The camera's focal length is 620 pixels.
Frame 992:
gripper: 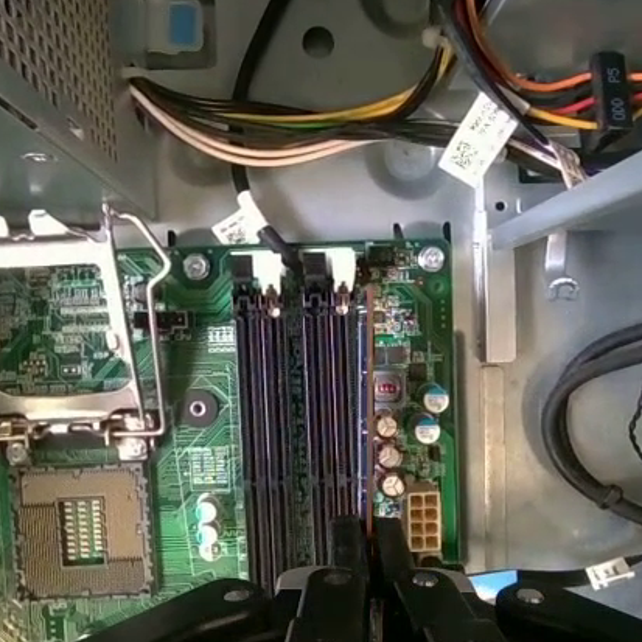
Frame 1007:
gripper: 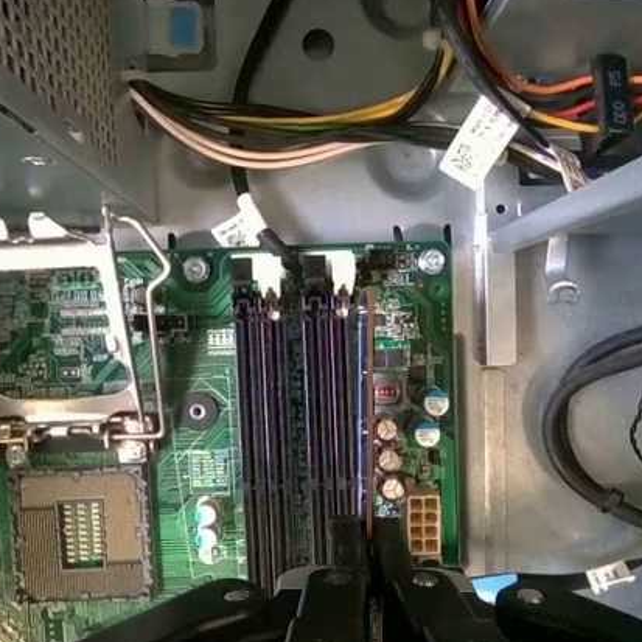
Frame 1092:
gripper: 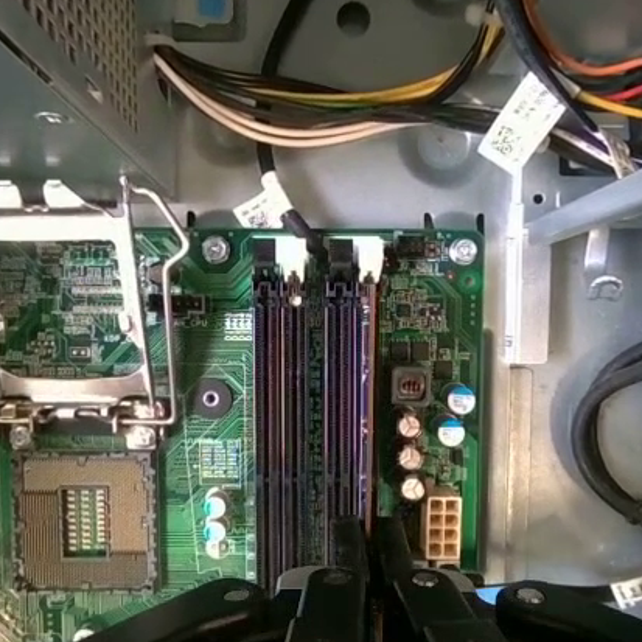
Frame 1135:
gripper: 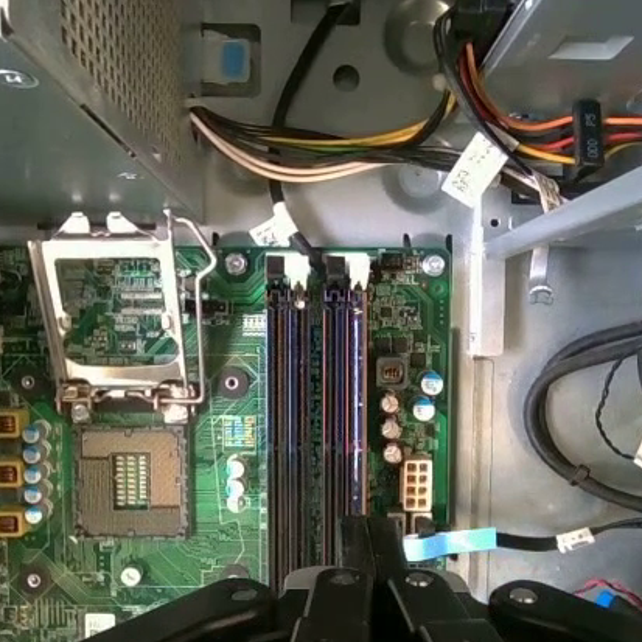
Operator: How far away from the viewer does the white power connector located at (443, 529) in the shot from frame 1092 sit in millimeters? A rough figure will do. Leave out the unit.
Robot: 174
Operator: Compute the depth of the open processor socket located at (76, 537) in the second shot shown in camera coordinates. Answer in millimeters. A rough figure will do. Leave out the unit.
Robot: 190
